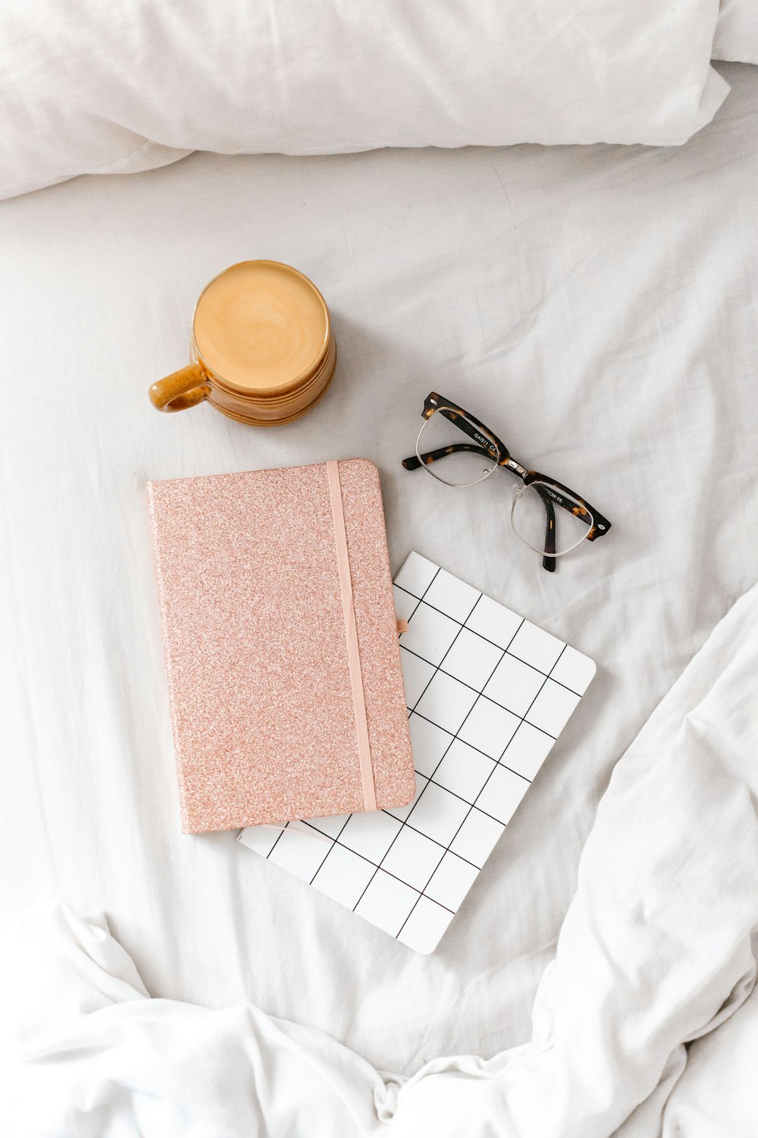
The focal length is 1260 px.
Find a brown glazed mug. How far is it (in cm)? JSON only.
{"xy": [255, 347], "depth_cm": 69.9}
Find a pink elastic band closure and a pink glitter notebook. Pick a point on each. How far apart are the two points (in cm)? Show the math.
Pink elastic band closure: at (350, 639), depth ≈ 74.9 cm
Pink glitter notebook: at (281, 646), depth ≈ 74.8 cm
Gap in the image plane ≈ 4.1 cm
Depth gap = 74.9 - 74.8 = 0.1 cm
Straight-line distance = √(gap in the image plane² + depth gap²) = √(4.1² + 0.1²) = 4.1 cm
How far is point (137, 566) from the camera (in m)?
0.76
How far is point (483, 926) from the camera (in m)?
0.76
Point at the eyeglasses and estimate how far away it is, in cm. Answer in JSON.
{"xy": [525, 496], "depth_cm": 77.3}
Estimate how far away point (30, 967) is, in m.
0.74
